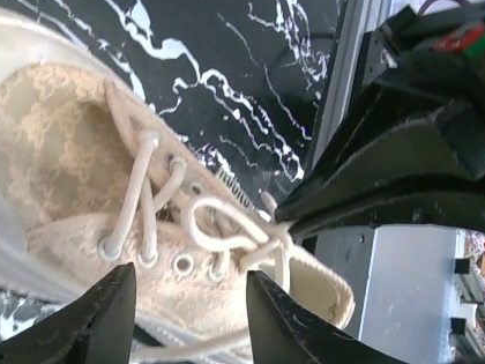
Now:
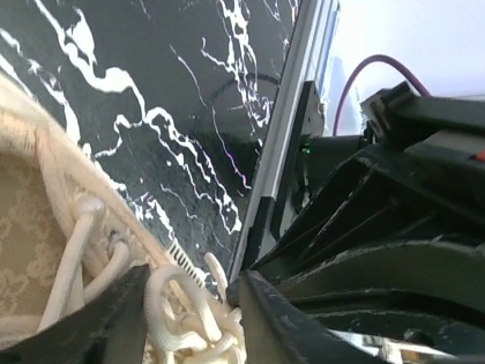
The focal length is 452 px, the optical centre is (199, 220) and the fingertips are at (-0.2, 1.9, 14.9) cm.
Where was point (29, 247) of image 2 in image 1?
[109, 174]
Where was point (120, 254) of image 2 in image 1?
[178, 173]
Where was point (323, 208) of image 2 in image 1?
[348, 132]
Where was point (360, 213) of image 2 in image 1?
[377, 125]
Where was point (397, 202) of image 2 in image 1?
[402, 111]
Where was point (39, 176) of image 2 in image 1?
[110, 118]
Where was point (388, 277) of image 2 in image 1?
[388, 167]
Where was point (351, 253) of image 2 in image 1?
[358, 153]
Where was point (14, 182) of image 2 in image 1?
[94, 127]
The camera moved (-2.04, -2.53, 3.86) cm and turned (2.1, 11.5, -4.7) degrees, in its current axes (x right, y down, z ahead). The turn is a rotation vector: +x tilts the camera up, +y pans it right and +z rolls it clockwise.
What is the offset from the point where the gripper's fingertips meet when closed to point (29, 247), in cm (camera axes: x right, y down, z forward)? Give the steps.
Match in image 1: (109, 174)
Lens distortion: small
Without the rotation = (109, 174) rotated by (-2.1, -11.5, 4.7) degrees = (14, 177)
Parallax in y = 177 − 247 = -70 px
Pixels from centre = 177 − 220 = -43 px
Depth = (focal length × move down − pixels from centre × move ahead) ÷ parallax = (452 × (-2.53) − (-43) × 3.86) ÷ (-70) = (-1143.56 − (-165.98)) ÷ (-70) = -977.58 ÷ (-70) = 14.0 cm
Right of the camera = (x − centre x) × depth ÷ focal length = (29 − 199) × 14.0 ÷ 452 = -5.3 cm
Down from the camera = (y − centre y) × depth ÷ focal length = (247 − 220) × 14.0 ÷ 452 = 0.8 cm
Offset = (right, down, depth) − fingertips = (-5.3, 0.8, 14.0) − (-0.2, 1.9, 14.9) = (-5.1, -1.1, -0.9) cm
Would the fingertips close on that exact spot? no
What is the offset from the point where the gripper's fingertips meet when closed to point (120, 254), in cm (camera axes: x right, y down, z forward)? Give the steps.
Match in image 1: (178, 173)
Lens distortion: small
Without the rotation = (178, 173) rotated by (-2.1, -11.5, 4.7) degrees = (89, 183)
Parallax in y = 183 − 254 = -71 px
Pixels from centre = 183 − 220 = -37 px
Depth = (focal length × move down − pixels from centre × move ahead) ÷ parallax = (452 × (-2.53) − (-37) × 3.86) ÷ (-71) = (-1143.56 − (-142.82)) ÷ (-71) = -1000.74 ÷ (-71) = 14.1 cm
Right of the camera = (x − centre x) × depth ÷ focal length = (120 − 199) × 14.1 ÷ 452 = -2.5 cm
Down from the camera = (y − centre y) × depth ÷ focal length = (254 − 220) × 14.1 ÷ 452 = 1.1 cm
Offset = (right, down, depth) − fingertips = (-2.5, 1.1, 14.1) − (-0.2, 1.9, 14.9) = (-2.3, -0.8, -0.8) cm
Would the fingertips close on that exact spot? maybe
